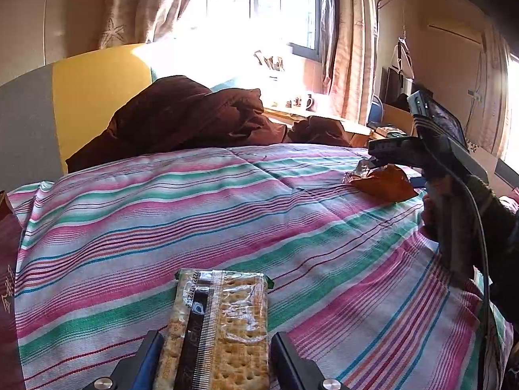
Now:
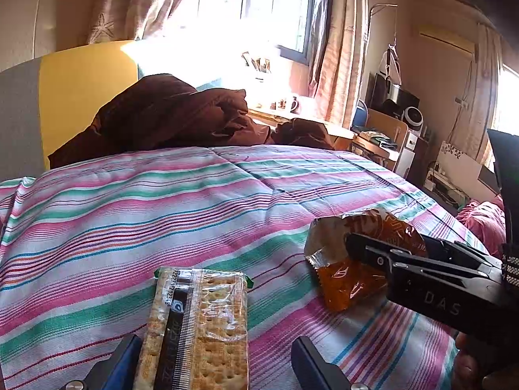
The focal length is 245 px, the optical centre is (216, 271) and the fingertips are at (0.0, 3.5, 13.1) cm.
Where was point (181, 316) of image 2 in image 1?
[202, 318]
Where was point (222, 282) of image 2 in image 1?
[242, 283]
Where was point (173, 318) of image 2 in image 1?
[193, 320]
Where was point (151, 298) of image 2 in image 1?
[172, 300]
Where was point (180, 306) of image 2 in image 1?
[201, 308]
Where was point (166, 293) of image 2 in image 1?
[187, 295]
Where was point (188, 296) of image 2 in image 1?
[209, 298]
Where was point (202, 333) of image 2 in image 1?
[222, 335]
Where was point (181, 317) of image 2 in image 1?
[202, 319]
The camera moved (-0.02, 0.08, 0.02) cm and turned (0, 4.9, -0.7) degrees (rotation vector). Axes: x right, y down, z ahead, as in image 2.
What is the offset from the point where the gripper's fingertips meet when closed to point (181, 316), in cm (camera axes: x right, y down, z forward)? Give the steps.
Same point in image 1: (202, 318)
Lens distortion: small
Corrected for the turn = (202, 318) rotated by (0, -4.9, 0.7) degrees = (180, 318)
Parallax in y = 318 - 316 = 2 px, too small to triangulate
Depth by eye ≈ 11.5 cm
Right of the camera = (x - centre x) * depth / focal length = (181 - 216) * 11.5 / 245 = -1.6 cm
Down from the camera = (y - centre y) * depth / focal length = (316 - 271) * 11.5 / 245 = 2.1 cm
From the fingertips = (right, down, depth) - fingertips = (-1.6, 2.1, 11.5) - (0.0, 3.5, 13.1) = (-1.6, -1.4, -1.6) cm
Would the fingertips close on that exact spot? maybe
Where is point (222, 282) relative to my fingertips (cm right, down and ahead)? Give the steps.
Same point in image 1: (242, 283)
Lens distortion: small
Corrected for the turn = (242, 283) rotated by (0, -4.9, 0.7) degrees = (221, 283)
Parallax in x = 221 - 222 = -1 px, too small to triangulate
Depth by eye ≈ 13.3 cm
Right of the camera = (x - centre x) * depth / focal length = (222 - 216) * 13.3 / 245 = 0.3 cm
Down from the camera = (y - centre y) * depth / focal length = (282 - 271) * 13.3 / 245 = 0.6 cm
From the fingertips = (right, down, depth) - fingertips = (0.3, 0.6, 13.3) - (0.0, 3.5, 13.1) = (0.3, -2.9, 0.2) cm
Would the fingertips close on that exact spot? no
